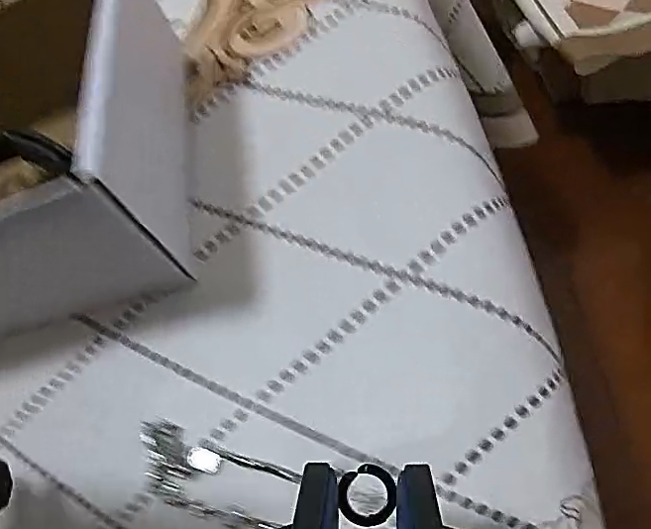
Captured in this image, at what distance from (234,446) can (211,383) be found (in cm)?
2.3

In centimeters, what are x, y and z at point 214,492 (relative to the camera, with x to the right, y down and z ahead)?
(-3.6, 7.1, 18.0)

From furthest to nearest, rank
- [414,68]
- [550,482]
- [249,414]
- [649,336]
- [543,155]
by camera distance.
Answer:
[543,155] → [649,336] → [414,68] → [249,414] → [550,482]

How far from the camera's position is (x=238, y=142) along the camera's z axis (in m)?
0.238

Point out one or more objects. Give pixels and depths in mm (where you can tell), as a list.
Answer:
- table [371, 268]: 200 mm
- small black ring [368, 493]

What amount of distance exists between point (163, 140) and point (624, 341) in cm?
55.0

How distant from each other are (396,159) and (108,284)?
0.363 ft

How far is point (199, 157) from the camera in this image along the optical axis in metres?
0.239

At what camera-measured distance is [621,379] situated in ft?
1.896

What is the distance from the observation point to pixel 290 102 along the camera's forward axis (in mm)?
240

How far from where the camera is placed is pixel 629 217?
65.1 centimetres

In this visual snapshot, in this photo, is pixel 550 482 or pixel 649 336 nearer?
pixel 550 482

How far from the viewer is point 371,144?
22.2 cm

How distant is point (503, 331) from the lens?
18.1 cm

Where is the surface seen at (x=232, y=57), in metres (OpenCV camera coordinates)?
(-0.042, -0.092, 0.260)

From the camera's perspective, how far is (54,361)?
0.704 feet

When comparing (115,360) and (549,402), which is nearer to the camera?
(549,402)

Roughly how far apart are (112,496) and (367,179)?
0.141 metres
